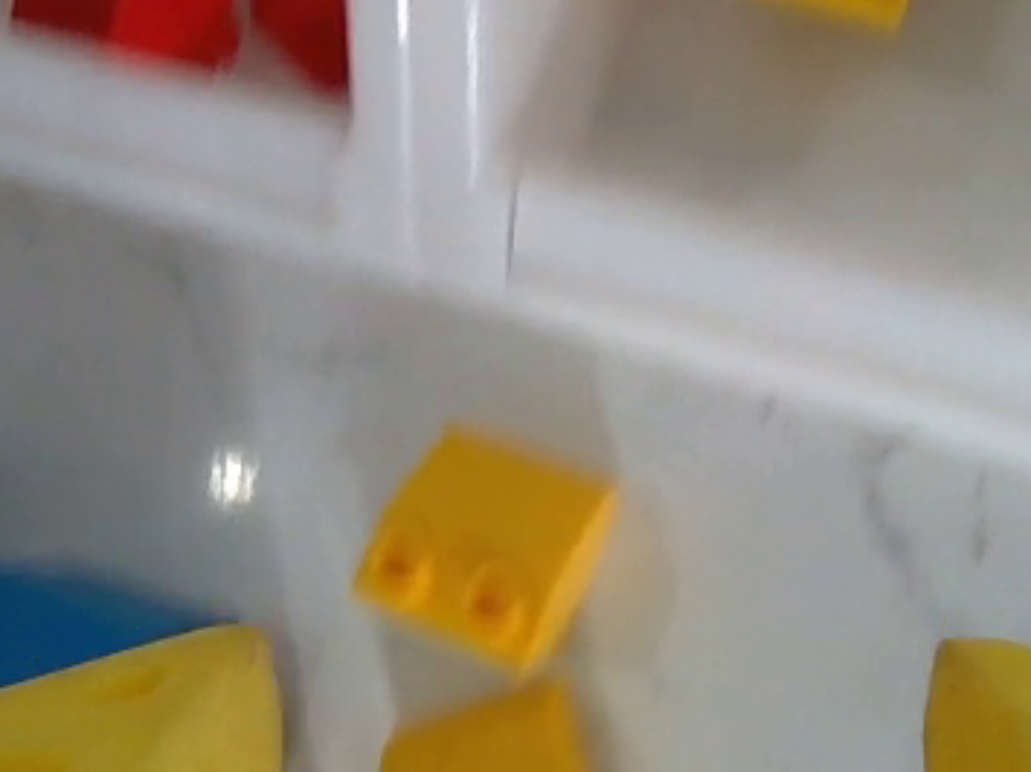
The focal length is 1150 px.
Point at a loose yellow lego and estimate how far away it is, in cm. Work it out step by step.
Location: (489, 549)
Edge pixels: (443, 643), (531, 450)
Apparent size = √((531 - 443)² + (643 - 450)²) = 212 px
Real size ≈ 3.6 cm
Depth = focal length · real size / apparent size = 1150 · 3.6 / 212 = 19.5 cm
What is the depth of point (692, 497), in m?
0.205
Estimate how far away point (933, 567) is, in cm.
19.5
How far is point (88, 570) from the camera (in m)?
0.219
